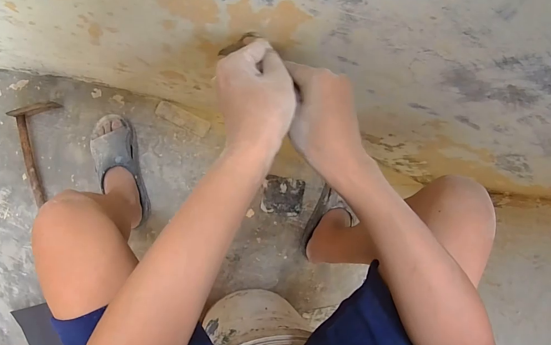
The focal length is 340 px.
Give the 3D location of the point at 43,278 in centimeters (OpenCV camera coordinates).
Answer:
(-21.2, 9.1, 25.0)

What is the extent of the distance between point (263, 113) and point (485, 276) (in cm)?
64.3

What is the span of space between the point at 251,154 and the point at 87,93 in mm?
673

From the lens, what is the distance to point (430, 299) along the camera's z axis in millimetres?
296

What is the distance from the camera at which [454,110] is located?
14.74 inches

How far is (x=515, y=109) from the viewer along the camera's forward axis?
29.8 centimetres

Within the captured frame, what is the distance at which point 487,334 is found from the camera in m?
0.279

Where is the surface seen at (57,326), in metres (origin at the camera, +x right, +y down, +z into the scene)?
(-0.210, 0.143, 0.256)

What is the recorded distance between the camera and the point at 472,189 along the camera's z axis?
0.364m

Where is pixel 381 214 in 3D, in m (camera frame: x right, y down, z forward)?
(0.099, 0.036, 0.306)

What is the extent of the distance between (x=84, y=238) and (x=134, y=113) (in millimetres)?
582

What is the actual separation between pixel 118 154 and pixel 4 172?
36.2 cm

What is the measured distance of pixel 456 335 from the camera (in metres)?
0.282

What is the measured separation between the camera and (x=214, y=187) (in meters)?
0.263

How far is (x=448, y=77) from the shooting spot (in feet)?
1.009

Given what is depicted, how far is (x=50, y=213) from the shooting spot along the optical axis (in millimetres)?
253

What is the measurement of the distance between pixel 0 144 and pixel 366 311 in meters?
0.922
